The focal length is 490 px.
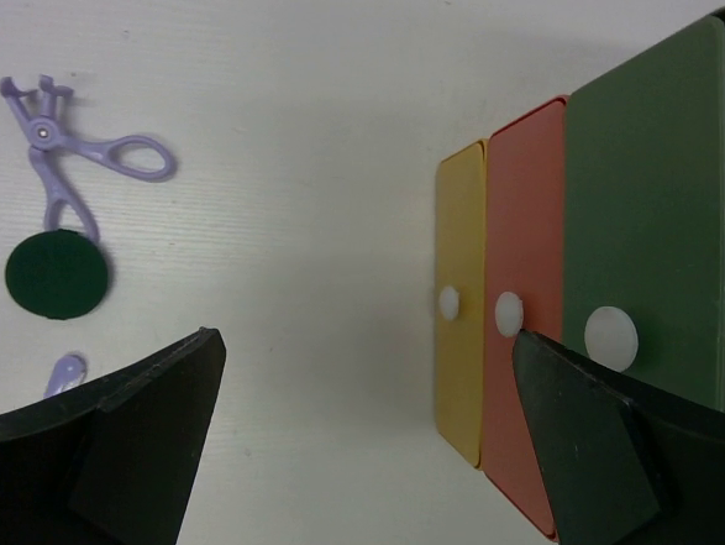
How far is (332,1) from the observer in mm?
315

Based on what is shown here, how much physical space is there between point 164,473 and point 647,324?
0.14 meters

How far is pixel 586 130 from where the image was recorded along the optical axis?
7.05 inches

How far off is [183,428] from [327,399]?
0.692 feet

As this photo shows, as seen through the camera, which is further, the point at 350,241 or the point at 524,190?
the point at 350,241

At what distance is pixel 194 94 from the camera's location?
298mm

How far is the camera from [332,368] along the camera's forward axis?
32.4 cm

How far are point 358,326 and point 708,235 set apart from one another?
223 mm

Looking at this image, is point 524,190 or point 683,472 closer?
point 683,472

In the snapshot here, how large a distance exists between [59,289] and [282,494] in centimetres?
18.7

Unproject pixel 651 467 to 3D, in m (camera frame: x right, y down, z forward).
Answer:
(0.044, 0.030, 0.074)

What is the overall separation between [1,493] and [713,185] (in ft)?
0.54

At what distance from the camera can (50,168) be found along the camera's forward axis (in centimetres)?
27.8

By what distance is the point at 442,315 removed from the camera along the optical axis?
32.3 centimetres

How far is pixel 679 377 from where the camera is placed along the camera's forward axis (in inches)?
5.43

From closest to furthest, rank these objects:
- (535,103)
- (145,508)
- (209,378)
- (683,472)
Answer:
(683,472)
(145,508)
(209,378)
(535,103)

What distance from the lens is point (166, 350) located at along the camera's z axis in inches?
4.85

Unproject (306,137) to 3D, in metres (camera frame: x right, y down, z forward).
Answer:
(-0.036, -0.087, 0.315)

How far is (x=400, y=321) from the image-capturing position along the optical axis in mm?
333

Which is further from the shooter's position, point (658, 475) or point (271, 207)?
point (271, 207)

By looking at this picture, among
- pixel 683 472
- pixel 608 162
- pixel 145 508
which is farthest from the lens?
pixel 608 162

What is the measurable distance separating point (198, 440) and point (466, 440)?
0.20 metres

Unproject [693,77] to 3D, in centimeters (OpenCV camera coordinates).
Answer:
(9.2, -5.4, 13.3)
